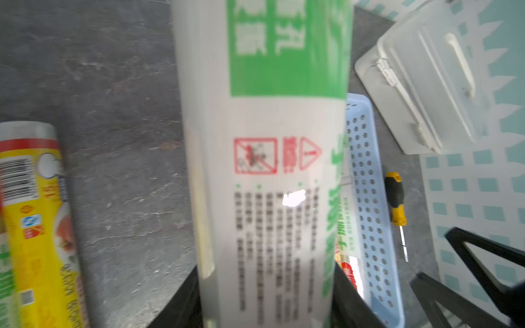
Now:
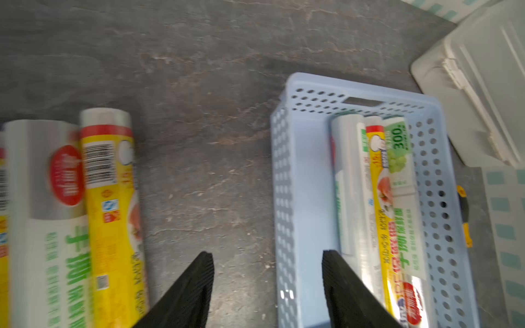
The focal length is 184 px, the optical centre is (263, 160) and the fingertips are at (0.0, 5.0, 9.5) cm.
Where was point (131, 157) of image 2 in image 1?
[56, 170]
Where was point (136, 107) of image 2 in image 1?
[63, 117]
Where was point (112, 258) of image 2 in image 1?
[37, 272]
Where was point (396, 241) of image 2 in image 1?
[336, 226]
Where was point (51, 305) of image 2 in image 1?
out of view
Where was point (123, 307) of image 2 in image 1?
[52, 319]
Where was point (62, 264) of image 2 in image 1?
out of view
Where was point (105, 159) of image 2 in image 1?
[23, 174]
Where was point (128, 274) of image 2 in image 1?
[57, 286]
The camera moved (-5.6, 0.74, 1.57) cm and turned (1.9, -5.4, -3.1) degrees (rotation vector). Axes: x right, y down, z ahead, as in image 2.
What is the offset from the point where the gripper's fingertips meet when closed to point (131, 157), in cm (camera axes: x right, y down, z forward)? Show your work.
Match in image 1: (56, 170)
Lens distortion: small
Corrected for the turn = (56, 170) rotated by (-1.9, 5.4, 3.1) degrees = (91, 165)
Disparity in x = 91 - 131 = -40 px
Pixels from centre = 91 - 263 = -172 px
Depth = (focal length × move right - pixels from centre × move ahead) / disparity = (184 × (-5.6) - (-172) × 1.57) / (-40) = (-1030.4 - (-270.04)) / (-40) = -760.36 / (-40) = 19.0 cm
Right of the camera ≈ -13.8 cm
Down from the camera ≈ -0.2 cm
Offset = (right, down, depth) - fingertips = (-13.8, -0.2, 19.0) - (0.0, 5.0, 9.5) = (-13.8, -5.2, 9.5) cm
Would closing now pinch that exact spot? no
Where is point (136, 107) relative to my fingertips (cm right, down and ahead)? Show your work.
Match in image 1: (63, 117)
Lens distortion: small
Corrected for the turn = (63, 117) rotated by (-1.9, 5.4, 3.1) degrees = (101, 118)
Disparity in x = 101 - 136 = -35 px
Pixels from centre = 101 - 263 = -162 px
Depth = (focal length × move right - pixels from centre × move ahead) / disparity = (184 × (-5.6) - (-162) × 1.57) / (-35) = (-1030.4 - (-254.34)) / (-35) = -776.06 / (-35) = 22.2 cm
Right of the camera ≈ -15.5 cm
Down from the camera ≈ -5.9 cm
Offset = (right, down, depth) - fingertips = (-15.5, -5.9, 22.2) - (0.0, 5.0, 9.5) = (-15.5, -10.9, 12.7) cm
Would closing now pinch that exact spot? no
